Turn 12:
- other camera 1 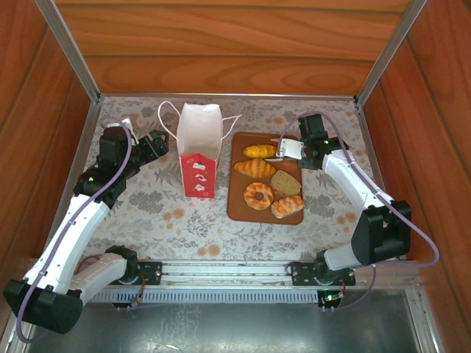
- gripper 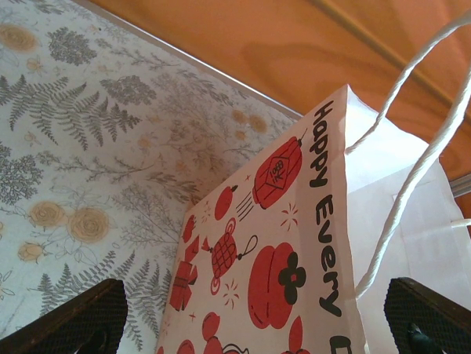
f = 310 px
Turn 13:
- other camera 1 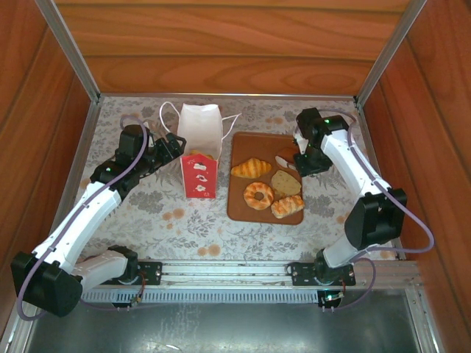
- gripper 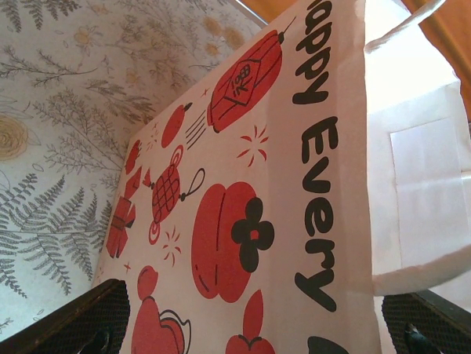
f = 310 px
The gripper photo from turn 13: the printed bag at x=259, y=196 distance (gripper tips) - 4.4 cm.
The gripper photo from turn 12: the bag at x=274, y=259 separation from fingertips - 10.3 cm.
